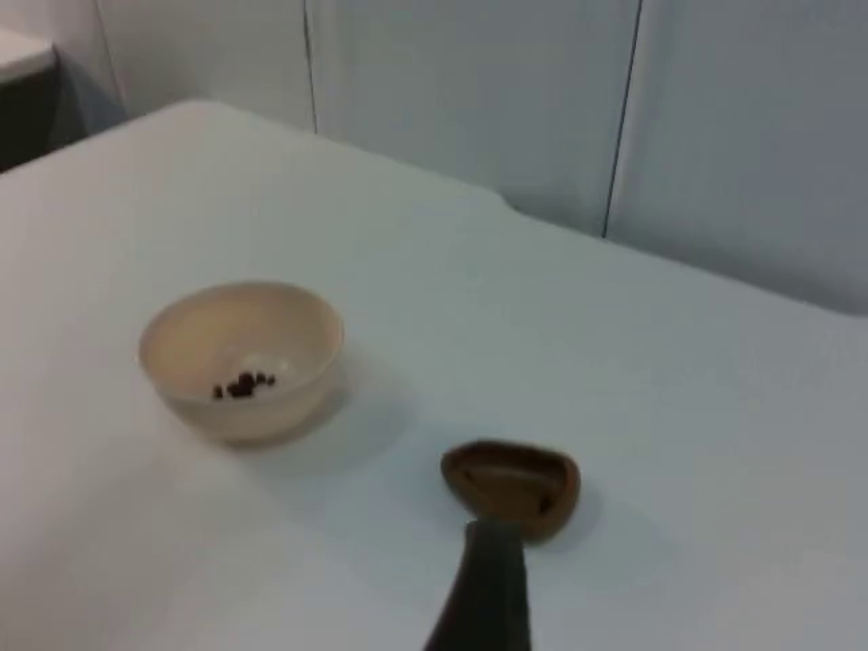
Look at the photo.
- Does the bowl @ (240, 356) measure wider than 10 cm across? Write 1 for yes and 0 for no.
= 1
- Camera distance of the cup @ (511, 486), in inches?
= 22.0
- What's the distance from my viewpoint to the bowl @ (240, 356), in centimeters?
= 66.5
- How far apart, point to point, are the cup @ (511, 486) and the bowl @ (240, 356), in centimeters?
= 24.9
